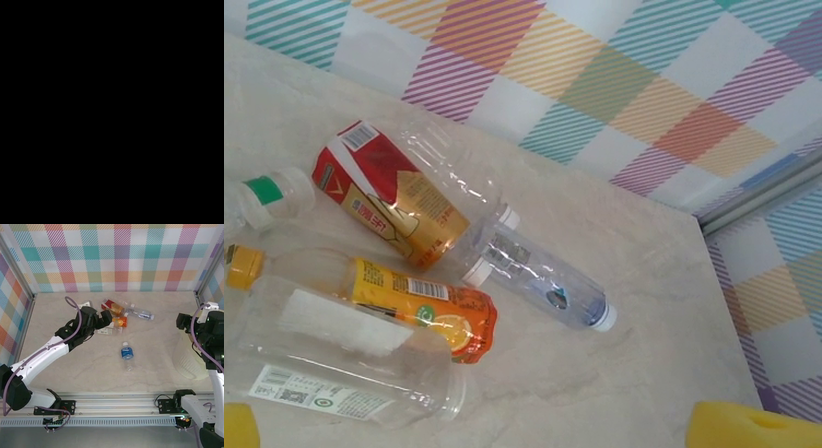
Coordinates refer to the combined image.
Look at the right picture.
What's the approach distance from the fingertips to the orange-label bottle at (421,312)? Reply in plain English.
Roughly 21.2cm ahead of the tips.
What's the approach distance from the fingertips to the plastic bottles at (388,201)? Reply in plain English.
Roughly 28.4cm ahead of the tips.
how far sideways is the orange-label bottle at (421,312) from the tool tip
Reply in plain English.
Looks like 3.6cm left.
